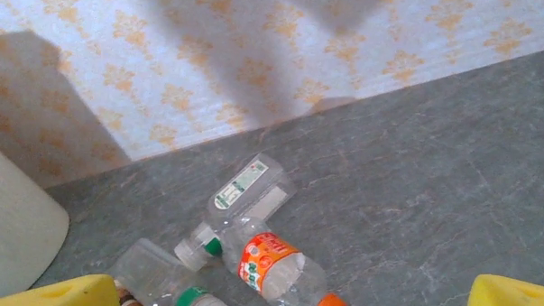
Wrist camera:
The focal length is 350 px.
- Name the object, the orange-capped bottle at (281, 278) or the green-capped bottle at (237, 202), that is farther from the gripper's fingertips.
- the green-capped bottle
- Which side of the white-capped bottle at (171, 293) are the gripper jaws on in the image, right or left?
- right
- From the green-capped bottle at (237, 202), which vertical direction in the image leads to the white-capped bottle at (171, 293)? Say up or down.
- down
